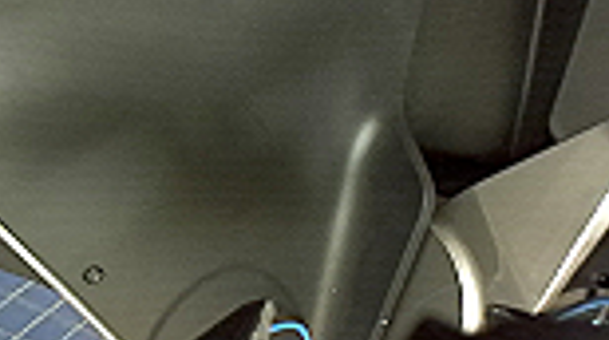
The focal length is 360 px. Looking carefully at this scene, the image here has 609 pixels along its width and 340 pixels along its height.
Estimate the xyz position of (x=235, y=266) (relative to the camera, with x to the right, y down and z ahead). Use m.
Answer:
(-0.041, 0.057, 0.208)

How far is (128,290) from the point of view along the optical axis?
0.181 m

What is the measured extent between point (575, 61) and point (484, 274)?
0.250m

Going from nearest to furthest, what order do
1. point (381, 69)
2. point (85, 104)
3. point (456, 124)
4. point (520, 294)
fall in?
point (85, 104) < point (520, 294) < point (381, 69) < point (456, 124)

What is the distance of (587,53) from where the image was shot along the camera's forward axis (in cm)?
32.8

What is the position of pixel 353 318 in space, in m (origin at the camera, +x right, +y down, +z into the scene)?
(0.035, 0.104, 0.245)

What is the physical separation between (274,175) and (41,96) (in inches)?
4.40

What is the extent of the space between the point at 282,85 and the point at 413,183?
3.77 inches

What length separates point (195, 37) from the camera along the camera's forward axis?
0.164 m

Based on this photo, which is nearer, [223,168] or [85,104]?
[85,104]

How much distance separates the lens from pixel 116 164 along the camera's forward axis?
16.2 cm

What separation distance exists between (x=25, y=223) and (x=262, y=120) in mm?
116

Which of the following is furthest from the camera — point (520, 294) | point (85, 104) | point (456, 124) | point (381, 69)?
point (456, 124)

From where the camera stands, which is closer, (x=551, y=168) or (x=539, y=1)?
(x=551, y=168)

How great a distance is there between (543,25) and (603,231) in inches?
9.78

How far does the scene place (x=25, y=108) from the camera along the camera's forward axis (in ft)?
0.463

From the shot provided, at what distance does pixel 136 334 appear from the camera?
0.622 feet

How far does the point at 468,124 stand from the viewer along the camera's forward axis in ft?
1.037

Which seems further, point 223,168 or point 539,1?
point 539,1

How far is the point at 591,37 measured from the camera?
0.323 metres

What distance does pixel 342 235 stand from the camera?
233 millimetres

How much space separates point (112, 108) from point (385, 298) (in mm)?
191

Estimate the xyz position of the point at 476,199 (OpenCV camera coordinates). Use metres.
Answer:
(0.100, 0.017, 0.203)
